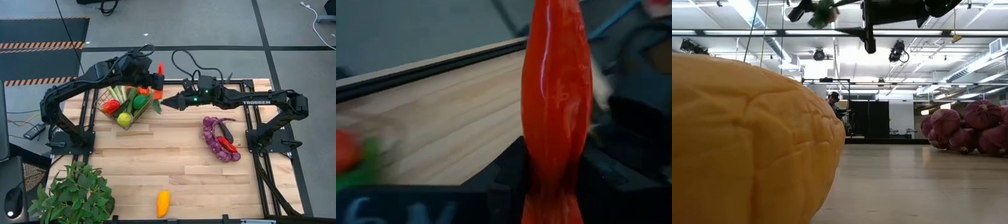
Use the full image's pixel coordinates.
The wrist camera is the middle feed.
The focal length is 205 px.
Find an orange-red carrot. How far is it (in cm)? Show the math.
Pixel: (556, 91)
Edge pixels: (522, 110), (591, 110)
Size in the image = 591 - 522 = 69 px
True size ~ 2.7 cm
Distance = focal length * true size / size in the image = 205 * 2.7 / 69 = 8.0 cm
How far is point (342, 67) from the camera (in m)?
1.041
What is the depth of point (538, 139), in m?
0.079
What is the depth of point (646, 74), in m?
0.158
